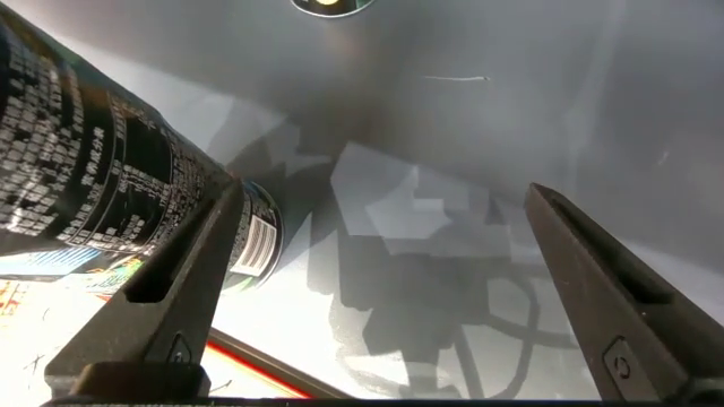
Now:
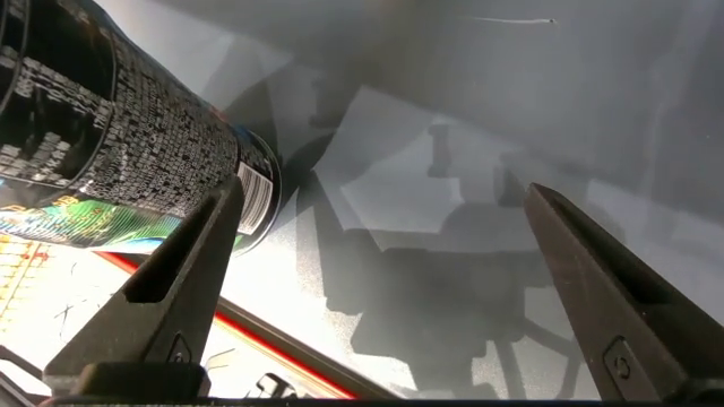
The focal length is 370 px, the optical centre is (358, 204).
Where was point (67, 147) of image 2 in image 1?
[142, 223]
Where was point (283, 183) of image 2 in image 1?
[285, 226]
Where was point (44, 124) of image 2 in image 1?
[131, 210]
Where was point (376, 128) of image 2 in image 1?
[362, 176]
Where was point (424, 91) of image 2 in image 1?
[402, 143]
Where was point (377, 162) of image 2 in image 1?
[365, 206]
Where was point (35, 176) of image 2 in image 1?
[121, 247]
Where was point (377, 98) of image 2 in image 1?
[362, 151]
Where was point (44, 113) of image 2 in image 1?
[132, 202]
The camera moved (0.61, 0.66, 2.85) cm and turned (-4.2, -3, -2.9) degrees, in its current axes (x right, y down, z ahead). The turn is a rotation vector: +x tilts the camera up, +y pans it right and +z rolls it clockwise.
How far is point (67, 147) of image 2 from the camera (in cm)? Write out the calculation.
Same point in image 1: (142, 223)
Lens distortion: small
Corrected for the turn = (142, 223) rotated by (4.2, 3, 2.9) degrees = (167, 186)
Disparity in x = 167 - 67 = 100 px
Pixels from centre = 167 - 358 = -191 px
Depth = (focal length * move right - pixels from centre * move ahead) / disparity = (370 * 0.61 - (-191) * 2.85) / 100 = (225.7 - (-544.35)) / 100 = 770.05 / 100 = 7.7 cm
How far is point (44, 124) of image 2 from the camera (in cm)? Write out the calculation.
Same point in image 1: (131, 210)
Lens distortion: small
Corrected for the turn = (131, 210) rotated by (4.2, 3, 2.9) degrees = (157, 172)
Disparity in x = 157 - 44 = 113 px
Pixels from centre = 157 - 358 = -201 px
Depth = (focal length * move right - pixels from centre * move ahead) / disparity = (370 * 0.61 - (-201) * 2.85) / 113 = (225.7 - (-572.85)) / 113 = 798.55 / 113 = 7.1 cm
